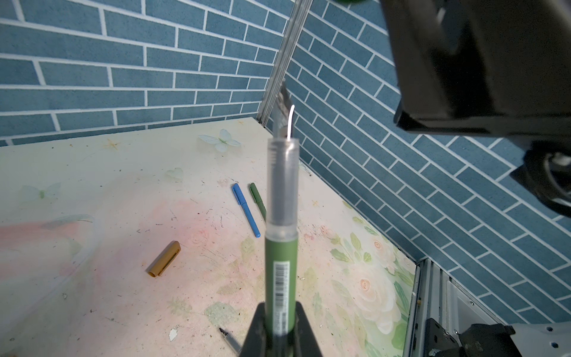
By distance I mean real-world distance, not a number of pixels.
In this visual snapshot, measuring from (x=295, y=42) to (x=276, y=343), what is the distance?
0.750 m

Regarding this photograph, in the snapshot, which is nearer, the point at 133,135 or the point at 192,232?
the point at 192,232

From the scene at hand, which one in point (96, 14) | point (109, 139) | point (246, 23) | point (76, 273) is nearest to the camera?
point (76, 273)

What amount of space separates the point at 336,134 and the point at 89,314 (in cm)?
67.6

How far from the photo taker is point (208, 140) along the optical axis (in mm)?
555

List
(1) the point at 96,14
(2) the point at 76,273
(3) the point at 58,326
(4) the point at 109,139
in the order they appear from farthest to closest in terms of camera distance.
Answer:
(4) the point at 109,139
(1) the point at 96,14
(2) the point at 76,273
(3) the point at 58,326

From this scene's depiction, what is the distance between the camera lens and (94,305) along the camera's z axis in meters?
0.251

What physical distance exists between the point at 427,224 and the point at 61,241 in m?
0.809

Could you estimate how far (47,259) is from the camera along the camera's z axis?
0.261m

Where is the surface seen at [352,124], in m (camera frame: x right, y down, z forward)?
(0.231, -0.204, 0.619)

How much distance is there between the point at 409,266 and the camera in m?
0.561

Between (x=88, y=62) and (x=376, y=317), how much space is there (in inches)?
27.25

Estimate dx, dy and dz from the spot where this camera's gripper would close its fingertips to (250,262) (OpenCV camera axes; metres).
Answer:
(-0.049, 0.067, 0.279)

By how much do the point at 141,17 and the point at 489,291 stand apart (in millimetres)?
1012

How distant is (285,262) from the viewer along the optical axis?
6.6 cm

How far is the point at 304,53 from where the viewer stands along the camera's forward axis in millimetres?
630

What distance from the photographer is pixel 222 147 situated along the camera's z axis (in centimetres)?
55.6

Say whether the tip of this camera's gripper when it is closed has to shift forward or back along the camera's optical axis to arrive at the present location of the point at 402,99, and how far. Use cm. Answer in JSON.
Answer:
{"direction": "back", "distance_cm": 2.6}

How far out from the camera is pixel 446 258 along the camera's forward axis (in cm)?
59.0

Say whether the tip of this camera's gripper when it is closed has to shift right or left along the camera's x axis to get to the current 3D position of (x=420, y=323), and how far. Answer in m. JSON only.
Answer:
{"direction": "right", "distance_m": 0.322}

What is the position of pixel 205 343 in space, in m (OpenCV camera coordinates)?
(-0.098, 0.187, 0.272)

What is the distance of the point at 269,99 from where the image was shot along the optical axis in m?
0.739

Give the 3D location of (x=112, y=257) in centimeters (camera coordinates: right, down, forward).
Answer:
(-24.1, 8.4, 29.2)

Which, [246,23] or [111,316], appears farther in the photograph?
[246,23]

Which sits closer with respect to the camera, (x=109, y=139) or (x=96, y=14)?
(x=96, y=14)

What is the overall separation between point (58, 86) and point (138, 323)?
38.1 cm

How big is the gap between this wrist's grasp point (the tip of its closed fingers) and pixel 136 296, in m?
0.275
